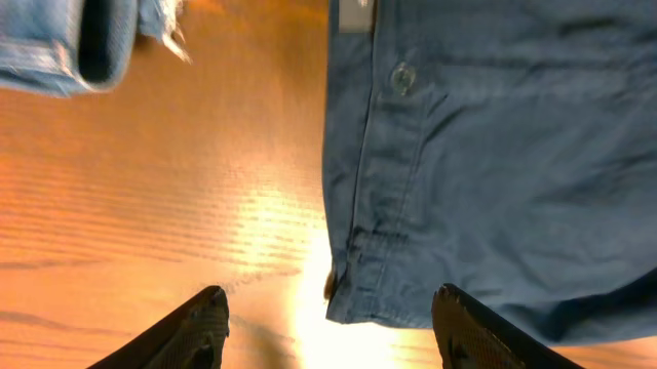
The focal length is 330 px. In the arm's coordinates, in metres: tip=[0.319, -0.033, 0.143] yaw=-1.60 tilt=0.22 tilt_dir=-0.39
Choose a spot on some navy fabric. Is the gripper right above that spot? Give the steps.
Navy fabric: pixel (491, 136)
Where the gripper would land: (313, 179)
Gap right in the image ≈ 0.130 m
Gap up in the image ≈ 0.031 m
Image right, in the arm's axes = (cos(yaw), sin(yaw)) = (cos(-1.60), sin(-1.60)) = (-0.029, -1.000)
Image up, in the arm's axes = (-sin(yaw), cos(yaw)) = (1.000, -0.029)
Move = gap right × image right + gap up × image up = 0.130 × (-0.029, -1.000) + 0.031 × (1.000, -0.029) = (0.027, -0.131) m
New position = tip + move = (0.319, -0.033) + (0.027, -0.131) = (0.346, -0.164) m
Distance to move = √(0.027² + (-0.131)²) = 0.134 m
Lined up (within 0.02 m)? 0.134 ≥ 0.02, so no
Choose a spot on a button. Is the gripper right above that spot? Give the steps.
Button: pixel (404, 71)
Where the gripper would land: (313, 179)
Gap right in the image ≈ 0.063 m
Gap up in the image ≈ 0.075 m
Image right, in the arm's axes = (cos(yaw), sin(yaw)) = (cos(-1.60), sin(-1.60)) = (-0.029, -1.000)
Image up, in the arm's axes = (-sin(yaw), cos(yaw)) = (1.000, -0.029)
Move = gap right × image right + gap up × image up = 0.063 × (-0.029, -1.000) + 0.075 × (1.000, -0.029) = (0.073, -0.065) m
New position = tip + move = (0.319, -0.033) + (0.073, -0.065) = (0.392, -0.098) m
Distance to move = √(0.073² + (-0.065)²) = 0.098 m
Lined up (within 0.02 m)? 0.098 ≥ 0.02, so no
